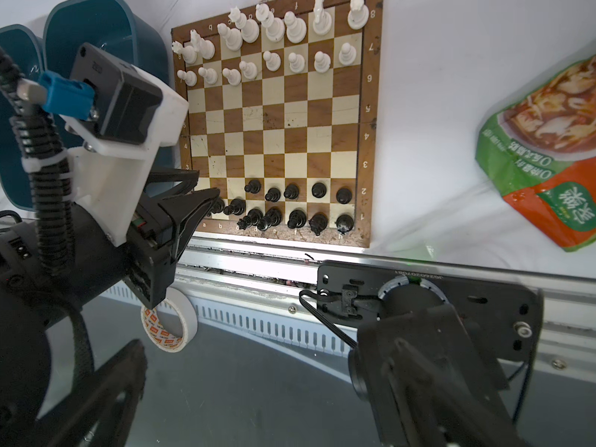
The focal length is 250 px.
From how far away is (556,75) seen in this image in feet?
0.71

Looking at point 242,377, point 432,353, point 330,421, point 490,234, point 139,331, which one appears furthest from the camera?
point 139,331

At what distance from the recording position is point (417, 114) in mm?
253

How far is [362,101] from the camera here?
24.7cm

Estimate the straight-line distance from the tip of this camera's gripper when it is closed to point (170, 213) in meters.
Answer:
0.12

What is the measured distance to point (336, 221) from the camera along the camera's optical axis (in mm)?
278

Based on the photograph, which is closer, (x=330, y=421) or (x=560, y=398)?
(x=560, y=398)

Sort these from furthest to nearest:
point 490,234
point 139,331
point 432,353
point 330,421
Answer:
point 139,331 → point 330,421 → point 490,234 → point 432,353

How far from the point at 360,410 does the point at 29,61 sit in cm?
70.8

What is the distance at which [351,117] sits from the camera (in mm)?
253

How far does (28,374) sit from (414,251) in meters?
0.29

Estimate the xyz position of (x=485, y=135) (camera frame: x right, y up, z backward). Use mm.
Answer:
(160, 72, -237)

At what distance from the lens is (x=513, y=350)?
275 mm

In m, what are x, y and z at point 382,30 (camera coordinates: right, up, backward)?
(0.079, 0.173, -0.244)

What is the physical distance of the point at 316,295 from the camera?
1.018 feet

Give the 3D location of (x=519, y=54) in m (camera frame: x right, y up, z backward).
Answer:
(0.181, 0.131, -0.227)

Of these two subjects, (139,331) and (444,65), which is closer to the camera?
(444,65)

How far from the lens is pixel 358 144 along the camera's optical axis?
0.26m

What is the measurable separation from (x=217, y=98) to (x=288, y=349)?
1.048ft

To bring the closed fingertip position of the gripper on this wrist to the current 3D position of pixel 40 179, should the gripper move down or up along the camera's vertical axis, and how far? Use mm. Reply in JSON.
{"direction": "up", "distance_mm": 63}

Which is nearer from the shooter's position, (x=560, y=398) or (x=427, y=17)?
(x=427, y=17)

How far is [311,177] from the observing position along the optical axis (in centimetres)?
27.6

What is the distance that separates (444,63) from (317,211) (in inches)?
6.76

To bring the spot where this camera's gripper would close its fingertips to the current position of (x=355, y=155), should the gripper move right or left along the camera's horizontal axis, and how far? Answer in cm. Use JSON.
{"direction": "right", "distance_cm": 7.0}

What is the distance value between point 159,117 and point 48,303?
0.359 ft

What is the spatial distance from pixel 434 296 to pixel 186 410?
1.486 ft

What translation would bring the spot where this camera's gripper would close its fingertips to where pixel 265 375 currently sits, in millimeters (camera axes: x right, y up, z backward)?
(-36, -162, -277)
